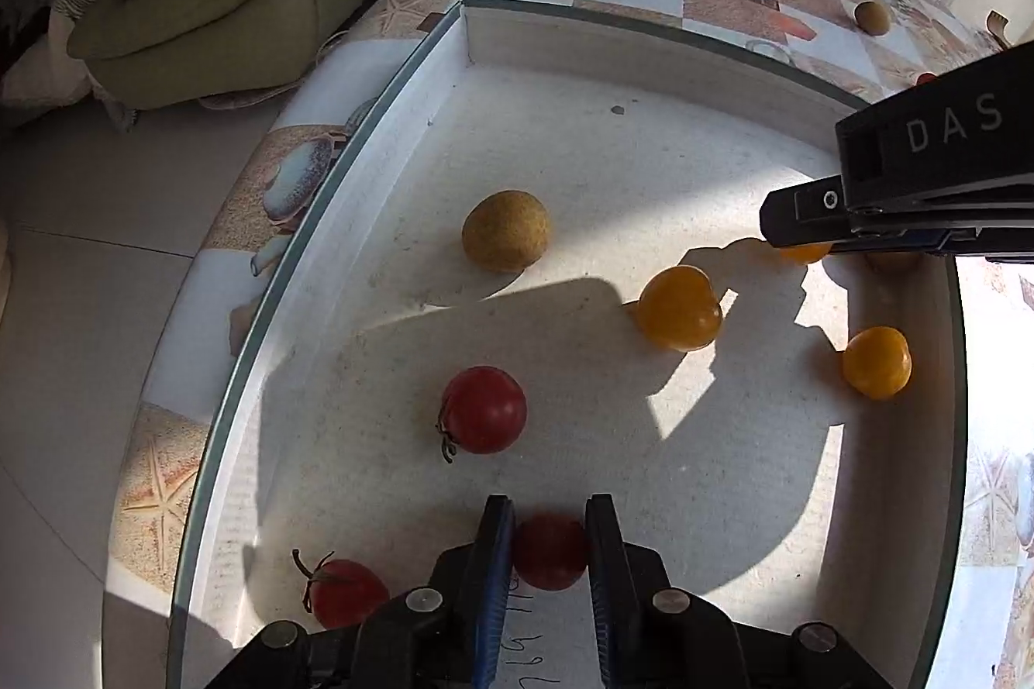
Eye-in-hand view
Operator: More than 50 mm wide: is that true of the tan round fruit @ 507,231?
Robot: no
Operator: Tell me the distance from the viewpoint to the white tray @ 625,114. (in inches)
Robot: 6.8
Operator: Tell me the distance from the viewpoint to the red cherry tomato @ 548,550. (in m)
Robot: 0.110
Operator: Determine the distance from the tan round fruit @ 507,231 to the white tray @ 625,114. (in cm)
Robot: 9.0
